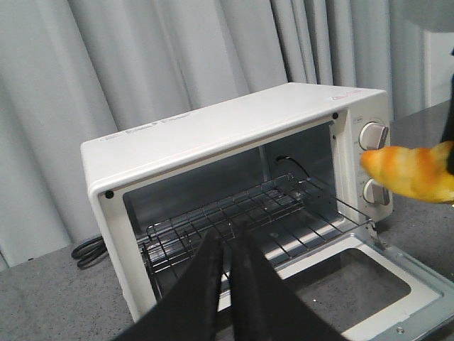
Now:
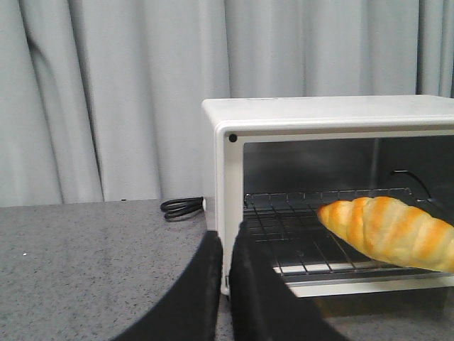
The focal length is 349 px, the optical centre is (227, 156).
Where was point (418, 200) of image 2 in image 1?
[300, 182]
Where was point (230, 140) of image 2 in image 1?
[107, 197]
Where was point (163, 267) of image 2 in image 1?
[85, 323]
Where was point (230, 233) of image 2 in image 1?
[135, 280]
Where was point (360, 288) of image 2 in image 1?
hidden
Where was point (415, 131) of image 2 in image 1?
[272, 137]
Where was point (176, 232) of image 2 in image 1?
[93, 279]
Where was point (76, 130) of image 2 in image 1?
out of view
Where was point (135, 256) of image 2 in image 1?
[53, 322]
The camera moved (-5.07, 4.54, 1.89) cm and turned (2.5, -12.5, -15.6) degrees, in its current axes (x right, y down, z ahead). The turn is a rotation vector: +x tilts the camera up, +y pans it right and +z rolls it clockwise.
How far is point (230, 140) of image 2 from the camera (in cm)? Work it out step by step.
Match in image 1: (107, 197)
Lens distortion: small
With the camera's turn undone = (107, 197) rotated by (-2.5, 12.5, 15.6) degrees = (178, 188)
Parallax in x = 178 − 230 = -52 px
Pixels from centre = 178 − 227 = -49 px
Depth = (focal length × move right − pixels from centre × move ahead) ÷ parallax = (349 × (-5.07) − (-49) × 1.89) ÷ (-52) = (-1769.43 − (-92.61)) ÷ (-52) = -1676.82 ÷ (-52) = 32.2 cm
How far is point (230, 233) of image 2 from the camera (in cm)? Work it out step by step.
Match in image 1: (135, 280)
Lens distortion: small
With the camera's turn undone = (135, 280) rotated by (-2.5, 12.5, 15.6) degrees = (181, 273)
Parallax in x = 181 − 230 = -49 px
Pixels from centre = 181 − 227 = -46 px
Depth = (focal length × move right − pixels from centre × move ahead) ÷ parallax = (349 × (-5.07) − (-46) × 1.89) ÷ (-49) = (-1769.43 − (-86.94)) ÷ (-49) = -1682.49 ÷ (-49) = 34.3 cm
